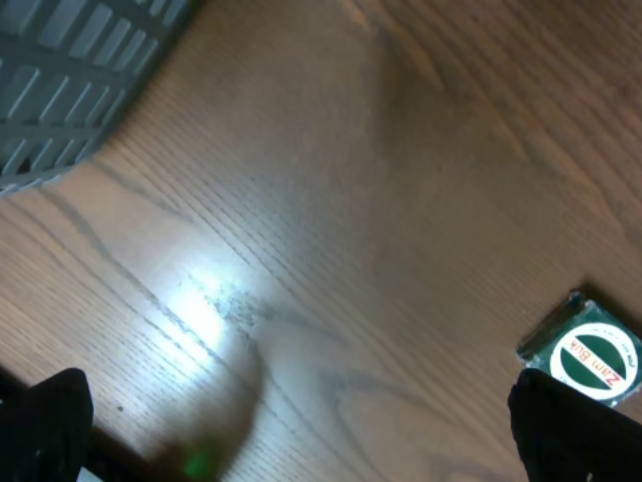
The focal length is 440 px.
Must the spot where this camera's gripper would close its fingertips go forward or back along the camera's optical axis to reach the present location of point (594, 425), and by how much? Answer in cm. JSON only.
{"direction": "back", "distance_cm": 2.3}

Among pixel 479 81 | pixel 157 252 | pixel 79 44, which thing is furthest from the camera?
pixel 157 252

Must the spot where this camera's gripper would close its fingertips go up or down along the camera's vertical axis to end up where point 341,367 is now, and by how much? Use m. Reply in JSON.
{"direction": "down", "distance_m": 0.063}

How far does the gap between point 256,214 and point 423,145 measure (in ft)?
0.42

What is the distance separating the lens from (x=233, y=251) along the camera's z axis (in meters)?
0.32

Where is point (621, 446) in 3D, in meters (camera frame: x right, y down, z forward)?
(0.044, 0.030, 0.066)

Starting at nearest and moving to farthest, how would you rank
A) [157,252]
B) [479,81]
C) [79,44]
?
1. [79,44]
2. [479,81]
3. [157,252]

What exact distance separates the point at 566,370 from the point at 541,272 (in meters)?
0.07

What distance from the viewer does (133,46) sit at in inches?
9.16

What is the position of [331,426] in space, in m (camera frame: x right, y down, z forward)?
(0.007, 0.147, 0.344)

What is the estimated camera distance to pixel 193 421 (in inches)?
13.65

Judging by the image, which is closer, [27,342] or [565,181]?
[565,181]

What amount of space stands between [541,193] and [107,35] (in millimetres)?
284

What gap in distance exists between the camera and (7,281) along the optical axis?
330mm

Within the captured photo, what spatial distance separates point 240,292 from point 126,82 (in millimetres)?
163

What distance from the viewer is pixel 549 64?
295mm

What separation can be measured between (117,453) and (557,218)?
0.39 metres

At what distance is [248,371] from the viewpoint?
338 millimetres

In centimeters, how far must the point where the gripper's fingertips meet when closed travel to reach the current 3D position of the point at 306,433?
27.8

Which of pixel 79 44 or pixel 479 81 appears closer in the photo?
pixel 79 44

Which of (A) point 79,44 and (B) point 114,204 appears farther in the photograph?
(B) point 114,204

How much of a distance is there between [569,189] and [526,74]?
0.08 m

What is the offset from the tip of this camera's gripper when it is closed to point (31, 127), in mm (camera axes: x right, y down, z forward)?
(-132, -88, 104)

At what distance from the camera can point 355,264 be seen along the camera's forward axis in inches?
12.64

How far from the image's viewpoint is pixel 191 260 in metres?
0.32

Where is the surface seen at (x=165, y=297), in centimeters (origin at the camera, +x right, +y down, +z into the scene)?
(-12.1, 4.4, 32.9)

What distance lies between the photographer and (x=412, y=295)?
32.4cm
